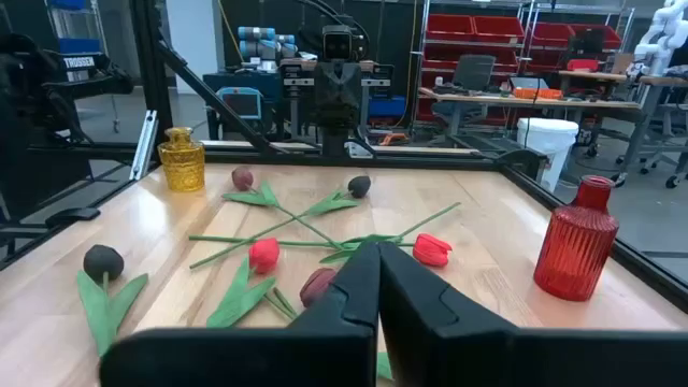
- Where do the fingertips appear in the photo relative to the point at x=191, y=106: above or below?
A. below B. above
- A
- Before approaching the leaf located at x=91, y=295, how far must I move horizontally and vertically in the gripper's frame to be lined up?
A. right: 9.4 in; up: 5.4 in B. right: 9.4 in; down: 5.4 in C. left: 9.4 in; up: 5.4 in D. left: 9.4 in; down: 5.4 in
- D
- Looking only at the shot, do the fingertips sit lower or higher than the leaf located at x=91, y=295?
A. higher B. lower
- A
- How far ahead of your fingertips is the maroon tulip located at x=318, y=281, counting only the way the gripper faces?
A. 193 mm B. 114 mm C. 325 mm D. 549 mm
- A
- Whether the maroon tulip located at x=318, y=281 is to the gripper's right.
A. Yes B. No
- B
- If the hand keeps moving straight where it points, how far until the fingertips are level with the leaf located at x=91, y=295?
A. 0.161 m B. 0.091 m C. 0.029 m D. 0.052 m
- A
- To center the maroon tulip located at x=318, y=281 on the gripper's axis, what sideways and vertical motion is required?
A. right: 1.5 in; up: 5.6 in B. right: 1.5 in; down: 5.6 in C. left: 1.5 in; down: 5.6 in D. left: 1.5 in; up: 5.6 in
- C
